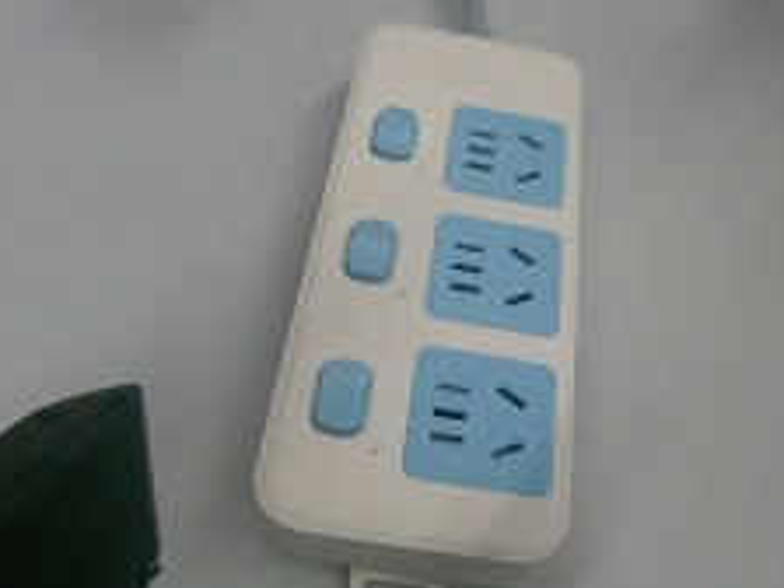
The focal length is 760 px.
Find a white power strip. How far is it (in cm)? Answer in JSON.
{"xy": [414, 463], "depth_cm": 16.9}
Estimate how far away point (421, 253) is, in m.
0.198
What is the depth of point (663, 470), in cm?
20.7
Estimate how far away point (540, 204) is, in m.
0.210
